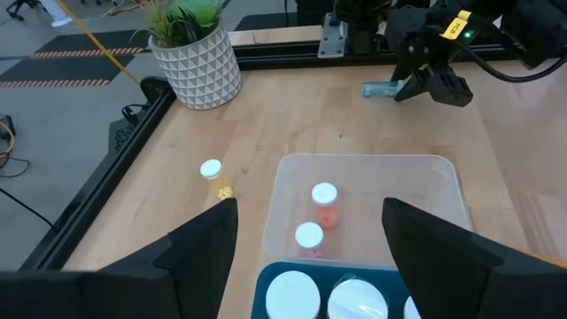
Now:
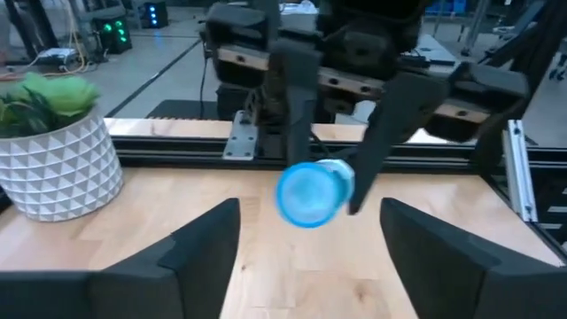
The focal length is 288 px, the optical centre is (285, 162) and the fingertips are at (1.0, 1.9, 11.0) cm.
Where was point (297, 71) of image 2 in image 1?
out of view
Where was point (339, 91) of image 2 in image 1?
out of view
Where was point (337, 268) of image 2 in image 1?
[416, 137]
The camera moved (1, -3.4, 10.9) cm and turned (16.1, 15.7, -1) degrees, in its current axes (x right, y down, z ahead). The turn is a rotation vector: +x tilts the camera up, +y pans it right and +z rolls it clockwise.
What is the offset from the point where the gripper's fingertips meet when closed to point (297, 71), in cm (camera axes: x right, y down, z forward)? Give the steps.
Same point in image 1: out of view, so can't triangulate
Depth ≈ 15.3 cm
Right of the camera = (x − centre x) × depth / focal length = (297 − 285) × 15.3 / 288 = 0.6 cm
Down from the camera = (y − centre y) × depth / focal length = (71 − 162) × 15.3 / 288 = -4.8 cm
From the fingertips = (right, down, depth) − fingertips = (0.6, -4.8, 15.3) − (1.0, 1.9, 11.0) = (-0.4, -6.7, 4.3) cm
Between the fingers? no
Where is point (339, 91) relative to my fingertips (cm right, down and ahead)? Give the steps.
Same point in image 1: out of view, so can't triangulate
Depth ≈ 18.9 cm
Right of the camera = (x − centre x) × depth / focal length = (339 − 285) × 18.9 / 288 = 3.5 cm
Down from the camera = (y − centre y) × depth / focal length = (91 − 162) × 18.9 / 288 = -4.7 cm
From the fingertips = (right, down, depth) − fingertips = (3.5, -4.7, 18.9) − (1.0, 1.9, 11.0) = (2.5, -6.6, 7.9) cm
Between the fingers? no
